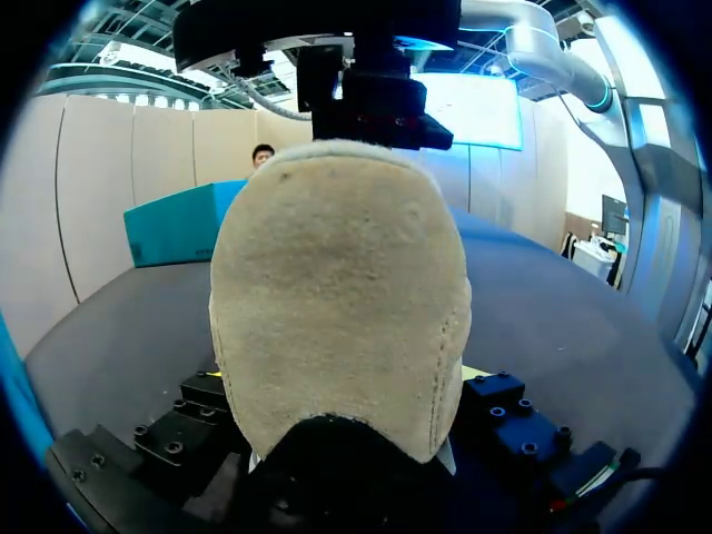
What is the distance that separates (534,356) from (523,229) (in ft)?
8.276

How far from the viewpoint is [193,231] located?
36.0 centimetres

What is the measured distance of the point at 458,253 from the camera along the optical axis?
0.052 m

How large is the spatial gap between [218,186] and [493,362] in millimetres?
454

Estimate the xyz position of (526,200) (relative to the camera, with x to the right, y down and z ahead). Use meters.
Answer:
(1.734, -0.722, 1.816)

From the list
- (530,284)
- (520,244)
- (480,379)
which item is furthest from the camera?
(520,244)

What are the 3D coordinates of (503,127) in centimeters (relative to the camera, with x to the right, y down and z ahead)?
(117.9, -114.8, 131.4)

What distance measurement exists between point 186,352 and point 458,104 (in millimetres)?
2118

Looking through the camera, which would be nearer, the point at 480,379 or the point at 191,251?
the point at 480,379

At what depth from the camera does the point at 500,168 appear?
1.720m

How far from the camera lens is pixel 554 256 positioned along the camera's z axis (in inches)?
12.87

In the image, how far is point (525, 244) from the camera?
0.396m

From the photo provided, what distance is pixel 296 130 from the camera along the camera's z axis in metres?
2.191

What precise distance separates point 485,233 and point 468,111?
161.6 centimetres

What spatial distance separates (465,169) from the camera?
6.088ft

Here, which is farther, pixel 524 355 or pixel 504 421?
pixel 524 355

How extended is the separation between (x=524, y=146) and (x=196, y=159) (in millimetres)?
3297

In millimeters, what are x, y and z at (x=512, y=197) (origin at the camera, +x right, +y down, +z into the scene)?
(1531, -728, 1819)

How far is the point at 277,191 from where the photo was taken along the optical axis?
46 mm

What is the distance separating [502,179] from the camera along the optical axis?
1.760m

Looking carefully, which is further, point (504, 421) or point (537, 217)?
point (537, 217)

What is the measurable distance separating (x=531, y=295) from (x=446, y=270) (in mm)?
247

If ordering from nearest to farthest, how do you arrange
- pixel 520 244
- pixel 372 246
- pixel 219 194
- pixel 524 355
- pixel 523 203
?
pixel 372 246
pixel 524 355
pixel 219 194
pixel 520 244
pixel 523 203
